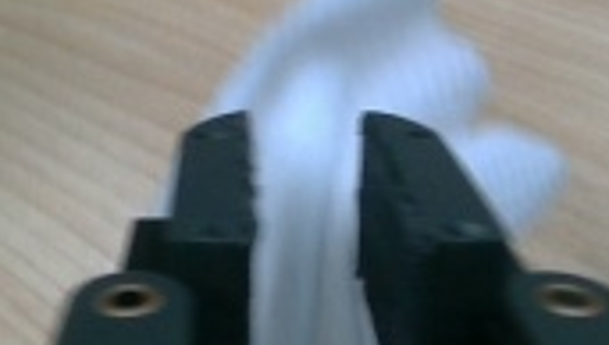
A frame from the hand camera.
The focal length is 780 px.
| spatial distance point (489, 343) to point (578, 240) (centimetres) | 10 |
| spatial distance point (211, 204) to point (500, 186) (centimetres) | 11 |
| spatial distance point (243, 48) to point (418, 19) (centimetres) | 5 |
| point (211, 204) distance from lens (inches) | 3 |
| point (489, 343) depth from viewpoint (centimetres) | 8 |
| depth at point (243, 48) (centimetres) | 21 |
